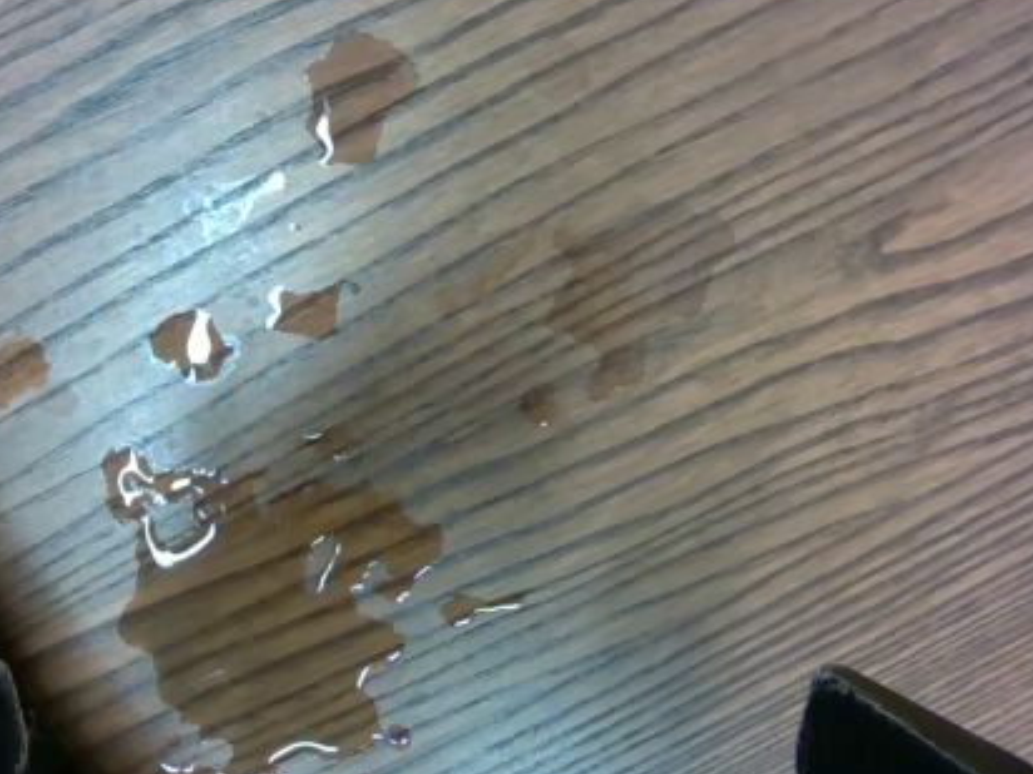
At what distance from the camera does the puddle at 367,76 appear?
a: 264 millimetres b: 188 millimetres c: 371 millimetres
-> b
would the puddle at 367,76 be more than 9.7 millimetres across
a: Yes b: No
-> a
